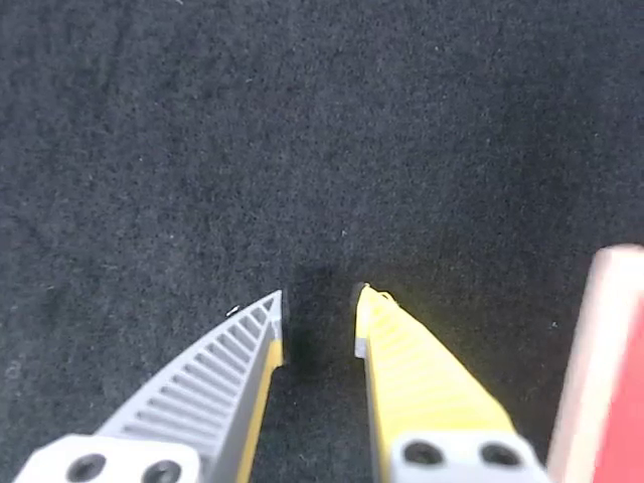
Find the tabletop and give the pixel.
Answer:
(201, 121)

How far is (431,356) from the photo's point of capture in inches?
4.07

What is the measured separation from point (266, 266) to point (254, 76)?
5.7 cm

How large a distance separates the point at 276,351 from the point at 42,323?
7.1 centimetres

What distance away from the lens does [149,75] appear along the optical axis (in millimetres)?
135

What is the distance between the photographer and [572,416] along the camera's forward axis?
143 millimetres

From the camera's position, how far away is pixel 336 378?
14.3cm

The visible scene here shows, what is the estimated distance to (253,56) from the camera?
139 millimetres

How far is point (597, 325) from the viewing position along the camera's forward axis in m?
0.144

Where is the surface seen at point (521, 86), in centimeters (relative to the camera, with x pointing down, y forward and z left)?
(-4.9, 14.9, -6.8)

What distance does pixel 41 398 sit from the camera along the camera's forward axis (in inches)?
5.22

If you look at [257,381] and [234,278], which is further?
[234,278]

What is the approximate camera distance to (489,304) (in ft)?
0.487

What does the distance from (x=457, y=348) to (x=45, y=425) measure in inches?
4.96

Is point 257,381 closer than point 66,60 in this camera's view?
Yes

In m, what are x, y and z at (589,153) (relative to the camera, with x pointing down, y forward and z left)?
(-0.027, 0.152, -0.092)

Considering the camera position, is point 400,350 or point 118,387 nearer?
point 400,350
